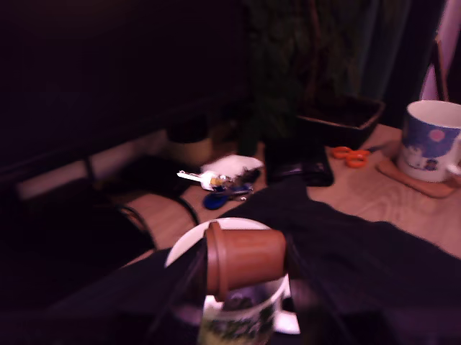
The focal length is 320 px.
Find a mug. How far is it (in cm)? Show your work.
Location: (428, 158)
Opposite edges: (428, 100), (428, 181)
Apparent size = 181 − 100 = 81 px
Actual size ≈ 10.8 cm
Distance = focal length × actual size / apparent size = 320 × 10.8 / 81 = 42.7 cm
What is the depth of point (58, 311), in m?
0.24
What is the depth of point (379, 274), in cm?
27.7
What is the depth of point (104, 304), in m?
0.25
